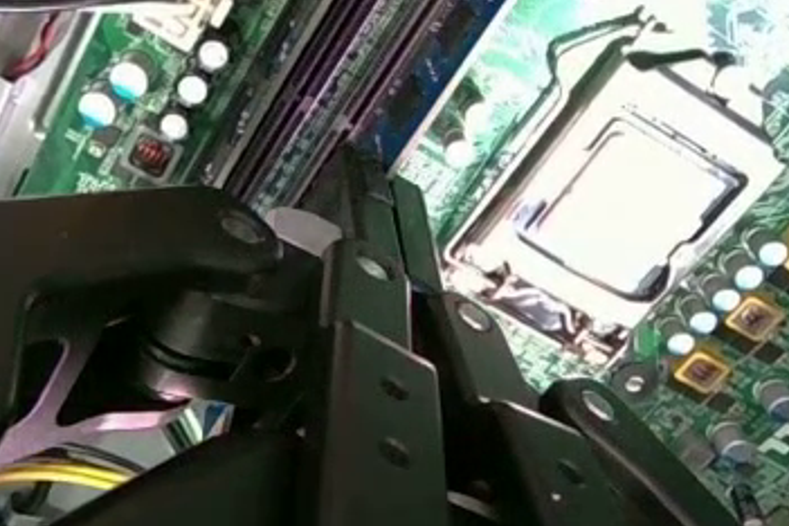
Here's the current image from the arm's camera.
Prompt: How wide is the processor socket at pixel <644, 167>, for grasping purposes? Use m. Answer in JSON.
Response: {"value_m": 0.065}

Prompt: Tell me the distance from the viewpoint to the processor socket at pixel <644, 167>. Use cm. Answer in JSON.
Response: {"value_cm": 19.1}

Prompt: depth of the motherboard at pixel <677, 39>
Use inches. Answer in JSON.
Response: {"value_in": 7.1}

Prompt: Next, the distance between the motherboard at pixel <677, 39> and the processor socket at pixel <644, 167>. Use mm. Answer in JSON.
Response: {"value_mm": 27}

